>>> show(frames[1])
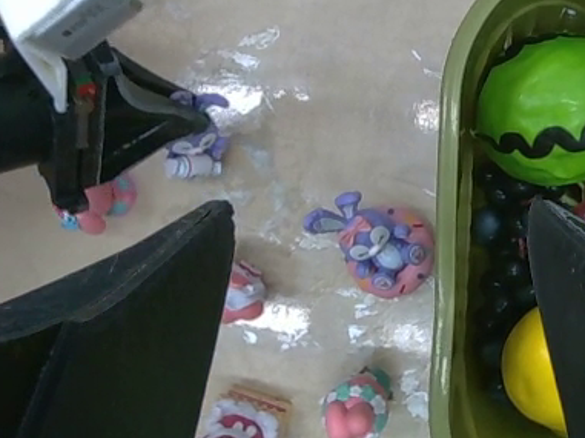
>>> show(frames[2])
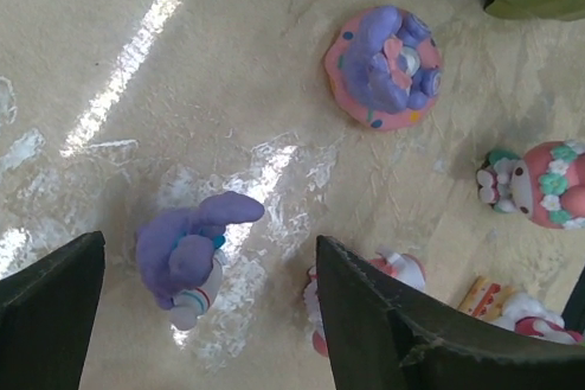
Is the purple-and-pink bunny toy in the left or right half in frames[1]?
right
